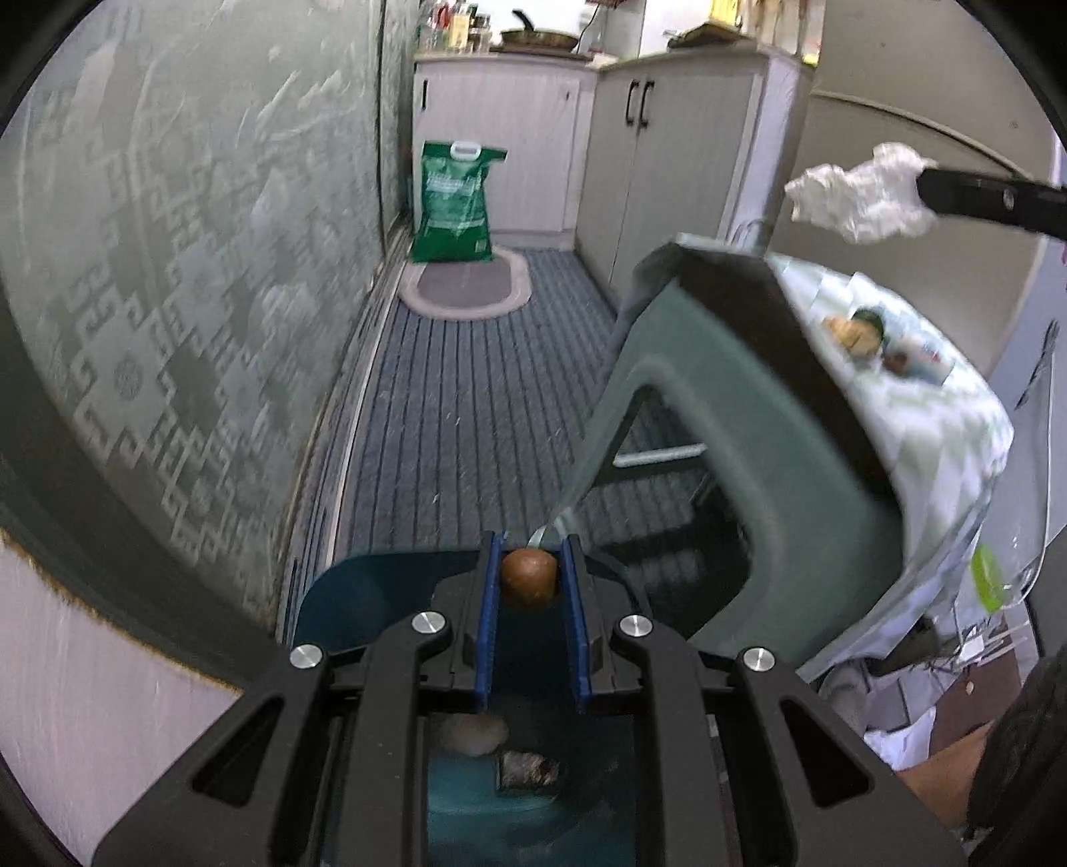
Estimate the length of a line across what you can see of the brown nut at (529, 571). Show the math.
Real size ≈ 1.7 cm
Edge pixels: (529, 547), (529, 605)
Size in pixels = 605 - 547 = 58 px
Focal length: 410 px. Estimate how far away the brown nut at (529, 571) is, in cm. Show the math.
Distance = focal length · real size / size in pixels = 410 · 1.7 / 58 = 12.0 cm
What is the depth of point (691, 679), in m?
0.062
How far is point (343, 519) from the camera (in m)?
0.553
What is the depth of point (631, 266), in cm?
93.1
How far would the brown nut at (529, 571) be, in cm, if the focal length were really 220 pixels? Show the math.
Distance = focal length · real size / size in pixels = 220 · 1.7 / 58 = 6.4 cm
